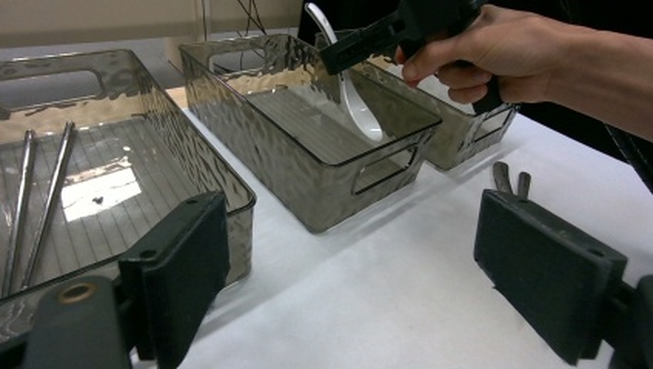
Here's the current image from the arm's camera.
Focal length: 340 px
Guess how far the surface at (564, 94) is from the lens. Measure in millimeters. A rough figure will do. Just the number.
238
At what distance from the camera does the surface at (470, 271) appear (millimeters)? A rough figure will do. Just the number.
283
Of the surface at (345, 151) and the surface at (593, 342), which one is farther from the camera?
surface at (345, 151)
